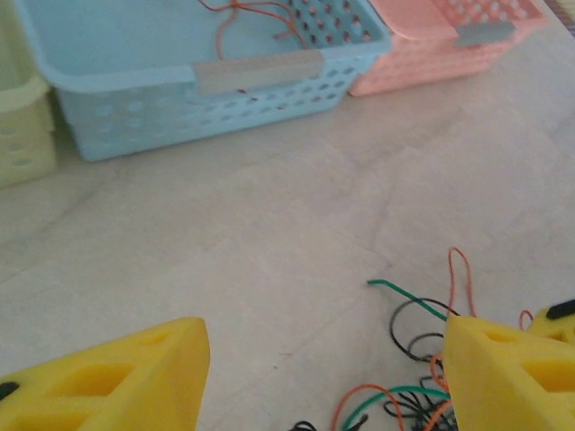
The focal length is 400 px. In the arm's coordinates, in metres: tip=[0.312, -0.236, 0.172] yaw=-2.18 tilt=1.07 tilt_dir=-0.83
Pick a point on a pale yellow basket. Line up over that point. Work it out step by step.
Pale yellow basket: at (26, 118)
Going straight down, the gripper lands at: (219, 399)
Gap right in the image: about -0.110 m
Gap up in the image: about 0.104 m
Image right, in the arm's axes = (cos(yaw), sin(yaw)) = (cos(-2.18), sin(-2.18)) = (-0.572, -0.820)
Image up, in the arm's axes = (-sin(yaw), cos(yaw)) = (0.820, -0.572)
Move = gap right * image right + gap up * image up = -0.110 * (-0.572, -0.820) + 0.104 * (0.820, -0.572) = (0.148, 0.031) m
New position = tip + move = (0.312, -0.236) + (0.148, 0.031) = (0.460, -0.205) m
Length of the move = sqrt(0.148^2 + 0.031^2) = 0.151 m
Lined up to begin with (within 0.02 m)? 0.151 >= 0.02, so no
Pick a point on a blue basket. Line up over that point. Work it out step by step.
Blue basket: at (126, 53)
Going straight down, the gripper lands at: (219, 399)
Gap right in the image: about -0.096 m
Gap up in the image: about 0.218 m
Image right, in the arm's axes = (cos(yaw), sin(yaw)) = (cos(-2.18), sin(-2.18)) = (-0.572, -0.820)
Image up, in the arm's axes = (-sin(yaw), cos(yaw)) = (0.820, -0.572)
Move = gap right * image right + gap up * image up = -0.096 * (-0.572, -0.820) + 0.218 * (0.820, -0.572) = (0.234, -0.046) m
New position = tip + move = (0.312, -0.236) + (0.234, -0.046) = (0.546, -0.282) m
Length of the move = sqrt(0.234^2 + (-0.046)^2) = 0.238 m
Lined up to begin with (within 0.02 m)? 0.238 >= 0.02, so no
